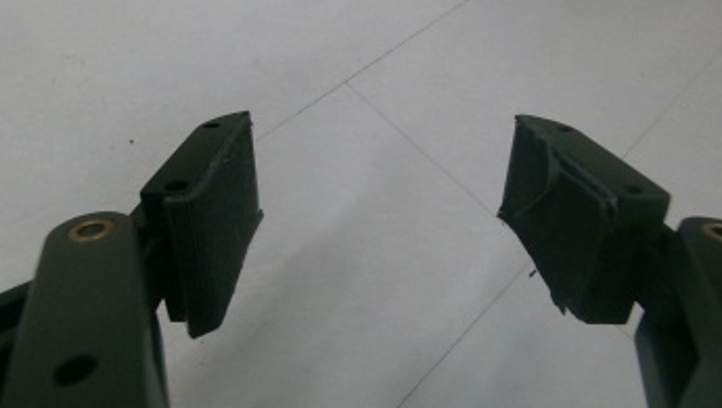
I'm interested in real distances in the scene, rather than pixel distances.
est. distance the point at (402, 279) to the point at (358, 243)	0.7 inches
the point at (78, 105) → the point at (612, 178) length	6.5 inches
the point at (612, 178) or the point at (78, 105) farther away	the point at (78, 105)
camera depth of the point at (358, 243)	5.6 inches
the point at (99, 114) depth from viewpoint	6.1 inches
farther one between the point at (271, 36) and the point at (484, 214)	the point at (271, 36)
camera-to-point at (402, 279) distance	5.5 inches
